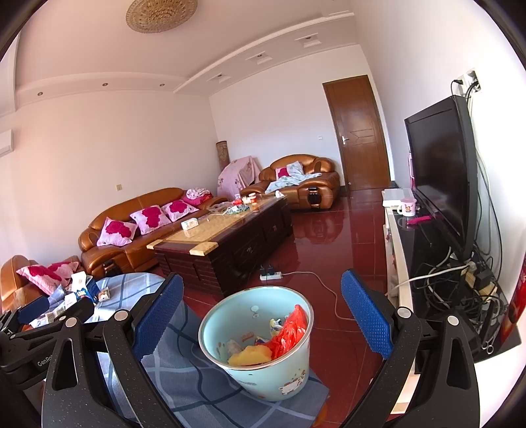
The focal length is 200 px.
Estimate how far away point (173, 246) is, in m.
1.396
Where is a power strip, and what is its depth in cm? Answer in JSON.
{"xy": [276, 275], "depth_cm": 149.2}
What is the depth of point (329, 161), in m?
3.127
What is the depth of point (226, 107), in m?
4.185
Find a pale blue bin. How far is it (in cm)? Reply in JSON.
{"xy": [242, 317], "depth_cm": 43.9}
